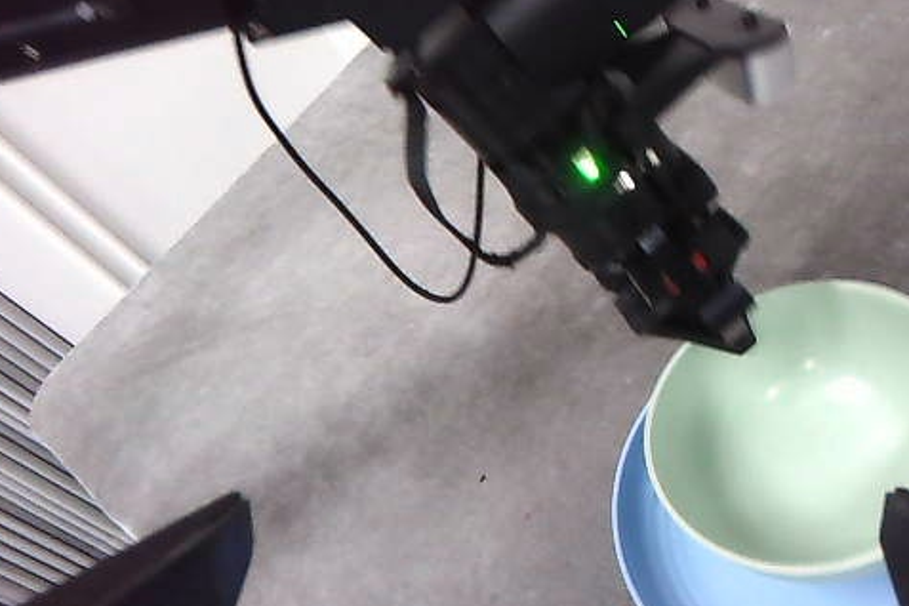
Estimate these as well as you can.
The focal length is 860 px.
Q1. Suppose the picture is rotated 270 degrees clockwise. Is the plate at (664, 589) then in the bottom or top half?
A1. top

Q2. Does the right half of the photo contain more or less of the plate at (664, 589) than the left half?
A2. more

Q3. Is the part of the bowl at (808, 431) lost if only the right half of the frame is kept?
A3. no

